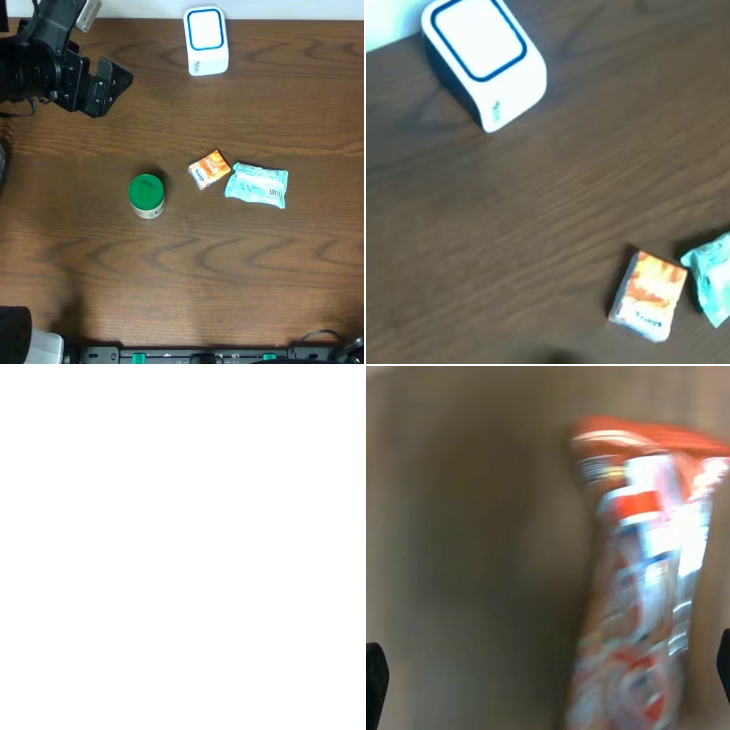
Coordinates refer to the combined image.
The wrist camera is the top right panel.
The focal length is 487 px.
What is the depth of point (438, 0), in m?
0.47
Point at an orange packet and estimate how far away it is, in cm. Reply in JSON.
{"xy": [651, 296], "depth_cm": 45.8}
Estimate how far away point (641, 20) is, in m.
0.62
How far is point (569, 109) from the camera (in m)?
0.56
